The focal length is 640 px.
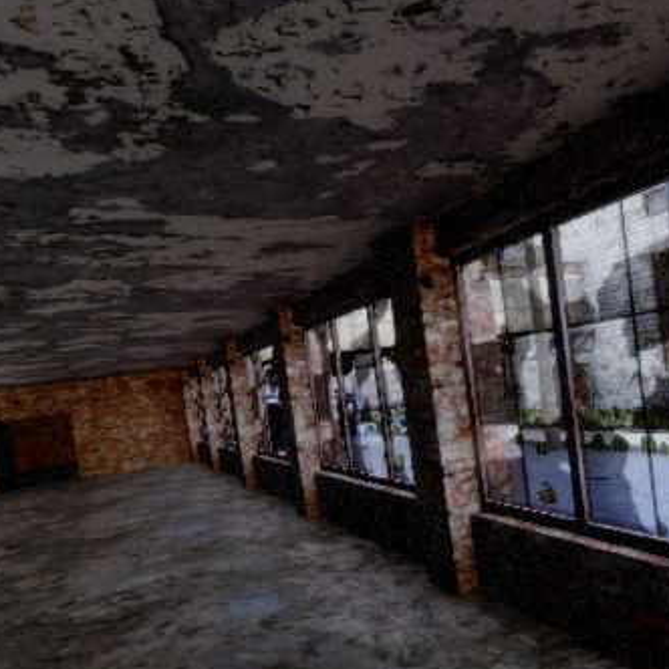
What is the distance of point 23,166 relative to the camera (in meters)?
3.35

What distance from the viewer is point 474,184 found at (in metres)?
4.58

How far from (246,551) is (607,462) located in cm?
1276

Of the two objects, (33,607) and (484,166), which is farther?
(33,607)

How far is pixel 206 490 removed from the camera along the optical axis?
1424 cm

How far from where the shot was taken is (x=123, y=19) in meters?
2.25

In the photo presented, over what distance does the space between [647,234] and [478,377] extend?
25.5m

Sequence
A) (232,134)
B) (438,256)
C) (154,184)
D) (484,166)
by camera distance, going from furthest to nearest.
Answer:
(438,256) → (484,166) → (154,184) → (232,134)

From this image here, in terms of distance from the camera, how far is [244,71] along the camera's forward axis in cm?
267

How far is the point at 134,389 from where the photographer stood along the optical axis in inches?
881

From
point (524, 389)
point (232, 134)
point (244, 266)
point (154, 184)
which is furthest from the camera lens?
point (524, 389)

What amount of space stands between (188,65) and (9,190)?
162cm

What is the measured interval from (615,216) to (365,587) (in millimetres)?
27457

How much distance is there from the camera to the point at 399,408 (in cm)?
5300

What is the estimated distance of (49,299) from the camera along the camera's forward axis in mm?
6869

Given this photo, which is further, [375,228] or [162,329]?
[162,329]

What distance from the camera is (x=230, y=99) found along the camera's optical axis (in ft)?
9.50

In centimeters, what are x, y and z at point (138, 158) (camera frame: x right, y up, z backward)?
(-97, 85, -342)

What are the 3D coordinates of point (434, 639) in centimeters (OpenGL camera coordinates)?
(74, -225, -447)

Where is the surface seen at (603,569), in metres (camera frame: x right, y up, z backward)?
(1.71, -1.50, -3.85)

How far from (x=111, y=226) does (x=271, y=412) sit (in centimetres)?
2908

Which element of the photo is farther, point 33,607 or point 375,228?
point 33,607

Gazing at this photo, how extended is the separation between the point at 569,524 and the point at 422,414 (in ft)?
5.52
